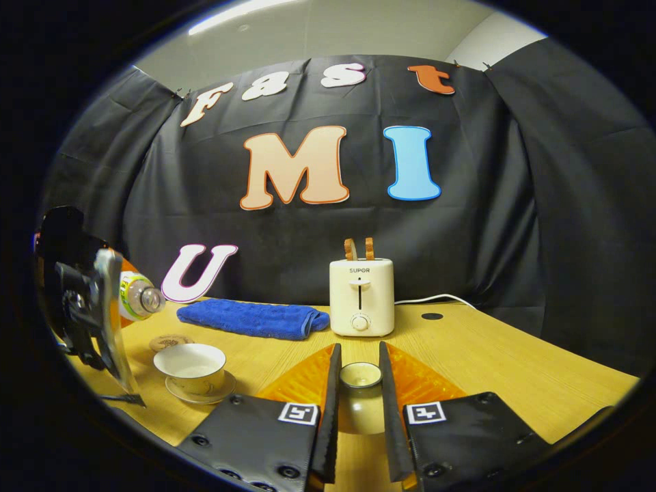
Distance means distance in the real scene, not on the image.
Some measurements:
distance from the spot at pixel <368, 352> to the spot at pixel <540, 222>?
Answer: 628 millimetres
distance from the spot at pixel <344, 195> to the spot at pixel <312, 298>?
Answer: 410 millimetres
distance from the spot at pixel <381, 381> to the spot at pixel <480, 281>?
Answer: 606 millimetres
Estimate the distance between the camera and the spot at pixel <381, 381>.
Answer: 99 millimetres
